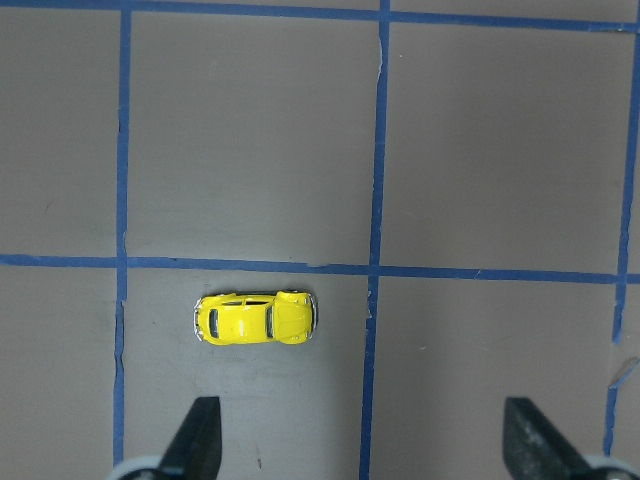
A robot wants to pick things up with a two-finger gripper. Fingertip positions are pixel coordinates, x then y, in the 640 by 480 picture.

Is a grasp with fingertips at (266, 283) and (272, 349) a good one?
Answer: Yes

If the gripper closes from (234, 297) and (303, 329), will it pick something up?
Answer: No

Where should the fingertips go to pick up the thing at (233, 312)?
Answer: [[254, 283], [254, 346]]

